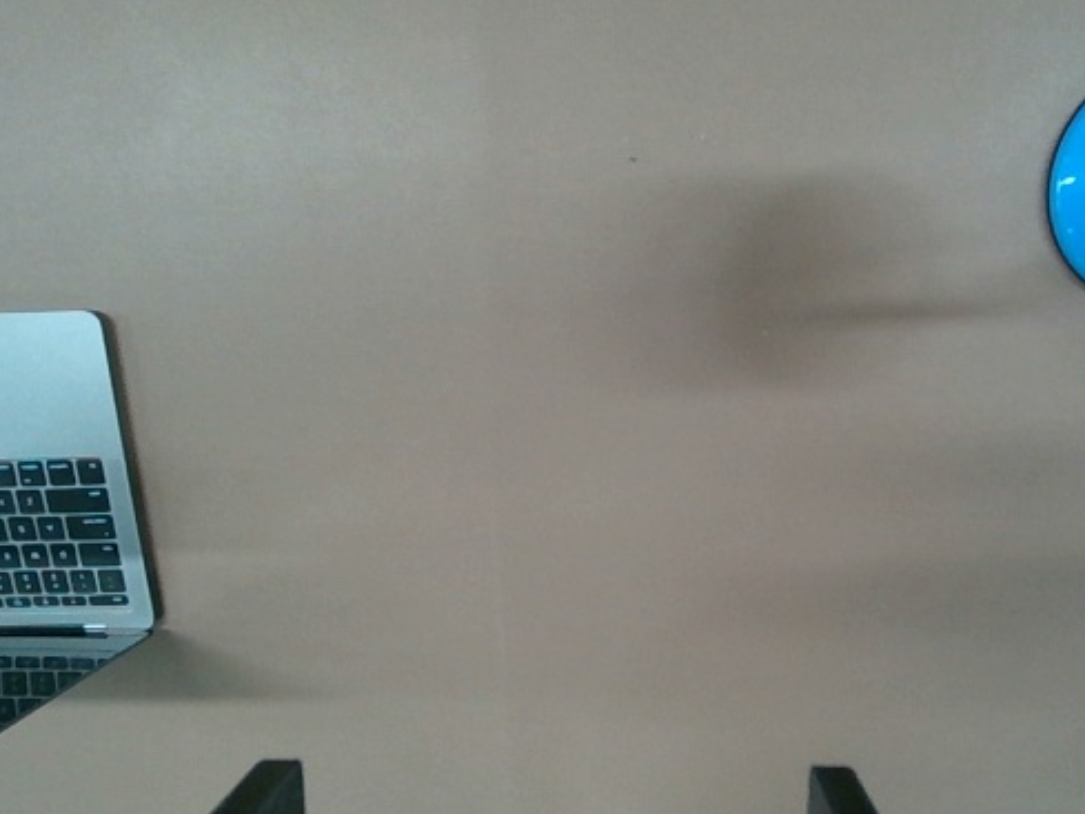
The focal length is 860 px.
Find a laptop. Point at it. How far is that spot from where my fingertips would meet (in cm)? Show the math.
Where the fingertips would meet: at (563, 784), depth ~ 16.4 cm
Laptop: at (25, 557), depth ~ 56.0 cm
Forward = object depth - fingertip depth = 56.0 - 16.4 = 39.6 cm
Right of the fingertips ~ -38.0 cm
Down from the fingertips ~ -0.3 cm
Total distance = sqrt(forward**2 + right**2 + down**2) = sqrt(39.6**2 + (-38.0)**2 + (-0.3)**2) = 54.9 cm
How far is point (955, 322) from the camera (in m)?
0.518
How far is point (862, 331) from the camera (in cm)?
52.0
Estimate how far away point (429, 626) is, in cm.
57.3
